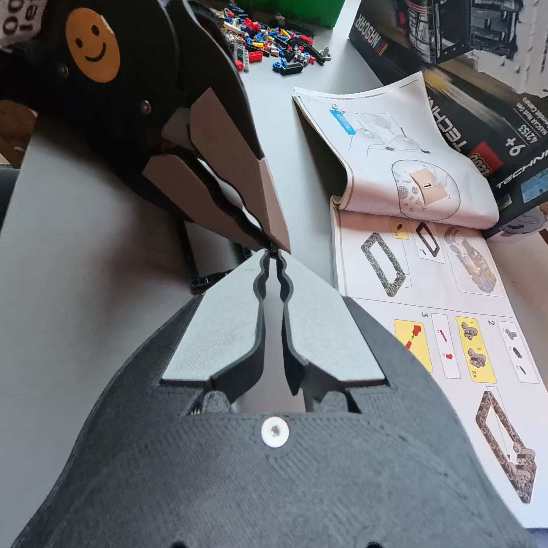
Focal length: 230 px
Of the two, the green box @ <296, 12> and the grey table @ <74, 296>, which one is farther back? green box
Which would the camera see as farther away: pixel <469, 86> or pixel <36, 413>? pixel <469, 86>
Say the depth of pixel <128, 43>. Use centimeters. 10.6
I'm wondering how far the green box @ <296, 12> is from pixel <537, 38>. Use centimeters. 36.5
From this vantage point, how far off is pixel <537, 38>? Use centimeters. 22.6
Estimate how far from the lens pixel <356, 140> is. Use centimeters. 26.5
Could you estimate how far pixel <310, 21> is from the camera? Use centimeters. 41.9
